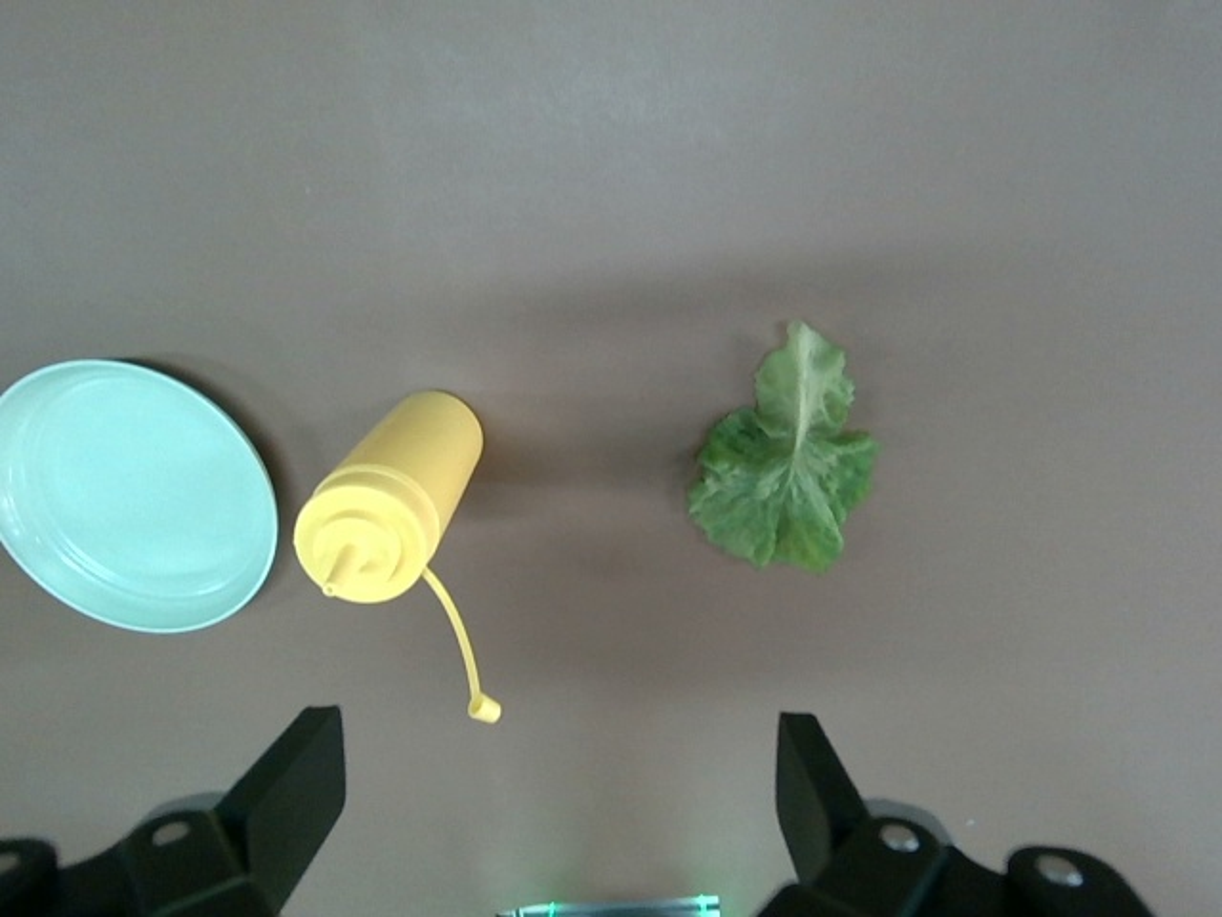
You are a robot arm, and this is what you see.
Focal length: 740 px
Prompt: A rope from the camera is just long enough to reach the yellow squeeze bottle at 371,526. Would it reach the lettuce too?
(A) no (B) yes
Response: A

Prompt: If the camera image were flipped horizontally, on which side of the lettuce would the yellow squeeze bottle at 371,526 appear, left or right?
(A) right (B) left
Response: A

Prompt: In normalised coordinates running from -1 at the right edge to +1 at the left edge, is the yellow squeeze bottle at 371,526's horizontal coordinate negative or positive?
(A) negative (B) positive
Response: B

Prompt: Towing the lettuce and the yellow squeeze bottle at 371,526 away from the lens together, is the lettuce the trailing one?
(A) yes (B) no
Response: B

